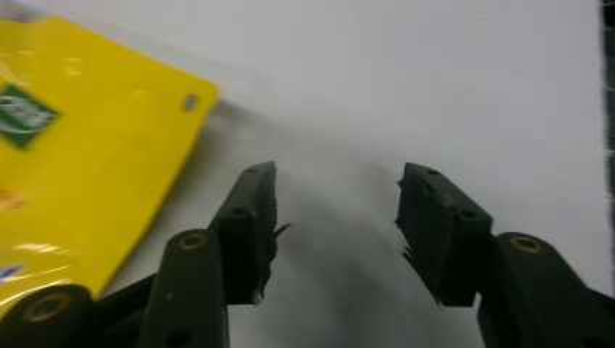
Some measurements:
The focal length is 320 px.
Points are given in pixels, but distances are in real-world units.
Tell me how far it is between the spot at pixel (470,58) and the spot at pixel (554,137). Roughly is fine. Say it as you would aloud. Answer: six centimetres
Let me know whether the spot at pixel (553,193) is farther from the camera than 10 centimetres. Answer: yes
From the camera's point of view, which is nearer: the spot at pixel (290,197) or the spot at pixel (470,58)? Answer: the spot at pixel (290,197)
